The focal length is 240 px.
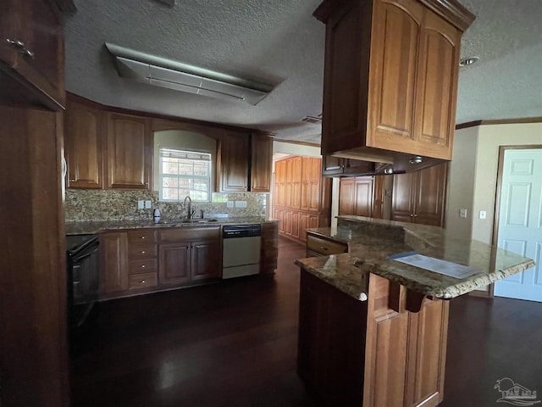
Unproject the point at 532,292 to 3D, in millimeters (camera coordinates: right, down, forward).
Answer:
(3491, 1194, 3166)

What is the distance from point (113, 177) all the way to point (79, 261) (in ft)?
4.70

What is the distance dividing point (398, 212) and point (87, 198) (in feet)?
15.6

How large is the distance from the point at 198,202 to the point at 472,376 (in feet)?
12.2

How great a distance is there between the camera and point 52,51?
112 centimetres

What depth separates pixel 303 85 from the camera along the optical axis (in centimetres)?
230

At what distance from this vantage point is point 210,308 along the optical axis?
2.79 m

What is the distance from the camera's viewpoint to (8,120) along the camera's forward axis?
111 centimetres

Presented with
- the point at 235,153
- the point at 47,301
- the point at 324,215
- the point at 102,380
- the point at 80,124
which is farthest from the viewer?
the point at 324,215

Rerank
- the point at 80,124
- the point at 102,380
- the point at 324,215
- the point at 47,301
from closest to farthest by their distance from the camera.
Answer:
1. the point at 47,301
2. the point at 102,380
3. the point at 80,124
4. the point at 324,215

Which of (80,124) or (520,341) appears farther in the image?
(80,124)

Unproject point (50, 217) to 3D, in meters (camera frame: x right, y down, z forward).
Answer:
(-1.12, 0.07, 1.20)

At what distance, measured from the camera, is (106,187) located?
3.08 m

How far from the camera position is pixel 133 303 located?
2.86m

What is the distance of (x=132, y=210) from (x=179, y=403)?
8.72 ft

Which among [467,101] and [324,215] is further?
[324,215]

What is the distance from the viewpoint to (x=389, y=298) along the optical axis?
1.25m

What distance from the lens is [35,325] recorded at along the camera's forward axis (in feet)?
3.91

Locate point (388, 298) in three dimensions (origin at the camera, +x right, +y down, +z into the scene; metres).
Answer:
(0.62, 0.50, 1.25)

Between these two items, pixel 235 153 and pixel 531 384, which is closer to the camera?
pixel 531 384

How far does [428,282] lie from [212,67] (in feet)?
7.07

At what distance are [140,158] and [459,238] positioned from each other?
3771 mm

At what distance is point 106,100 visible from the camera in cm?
285
